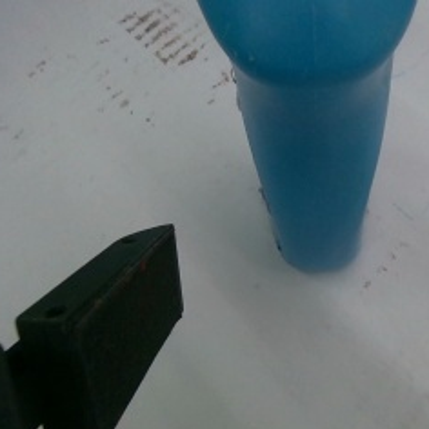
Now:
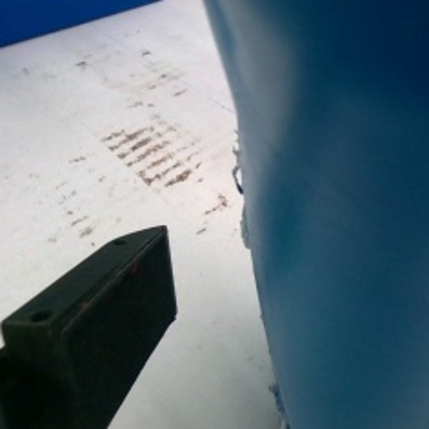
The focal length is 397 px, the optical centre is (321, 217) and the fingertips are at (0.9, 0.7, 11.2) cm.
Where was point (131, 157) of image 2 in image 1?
[146, 38]
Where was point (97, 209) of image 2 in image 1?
[128, 85]
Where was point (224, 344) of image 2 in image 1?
[234, 180]
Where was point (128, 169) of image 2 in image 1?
[146, 50]
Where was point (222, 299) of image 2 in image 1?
[230, 151]
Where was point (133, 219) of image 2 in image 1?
[158, 92]
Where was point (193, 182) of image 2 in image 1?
[200, 61]
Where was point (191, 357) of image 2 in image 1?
[212, 188]
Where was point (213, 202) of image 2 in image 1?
[218, 78]
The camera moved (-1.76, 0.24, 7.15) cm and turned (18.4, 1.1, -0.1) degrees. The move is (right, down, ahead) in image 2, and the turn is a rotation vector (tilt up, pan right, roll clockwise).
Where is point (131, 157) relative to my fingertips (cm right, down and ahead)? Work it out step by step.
In image 1: (146, 38)
Lens distortion: small
With the camera's turn undone = (146, 38) rotated by (-18.4, -1.1, 0.1) degrees = (152, 175)
Shift in x = 152 - 131 = 21 px
Pixels from centre = 152 - 321 = -169 px
Depth = (focal length · move right - pixels from centre · move ahead) / shift = (397 · (-1.76) - (-169) · 7.15) / 21 = (-698.72 - (-1208.35)) / 21 = 509.63 / 21 = 24.3 cm
Right of the camera = (x - centre x) · depth / focal length = (131 - 321) · 24.3 / 397 = -11.6 cm
Down from the camera = (y - centre y) · depth / focal length = (157 - 217) · 24.3 / 397 = -3.7 cm
From the fingertips = (right, down, depth) - fingertips = (-11.6, -3.7, 24.3) - (0.9, 0.7, 11.2) = (-12.5, -4.4, 13.1) cm
Would closing now pinch that exact spot? no
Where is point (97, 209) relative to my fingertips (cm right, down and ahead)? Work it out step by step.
In image 1: (128, 85)
Lens distortion: small
With the camera's turn undone = (128, 85) rotated by (-18.4, -1.1, 0.1) degrees = (129, 216)
Shift in x = 129 - 97 = 32 px
Pixels from centre = 129 - 321 = -192 px
Depth = (focal length · move right - pixels from centre · move ahead) / shift = (397 · (-1.76) - (-192) · 7.15) / 32 = (-698.72 - (-1372.8)) / 32 = 674.08 / 32 = 21.1 cm
Right of the camera ≈ -12.1 cm
Down from the camera ≈ -0.4 cm
From the fingertips = (right, down, depth) - fingertips = (-12.1, -0.4, 21.1) - (0.9, 0.7, 11.2) = (-13.0, -1.1, 9.9) cm
Would closing now pinch that exact spot? no
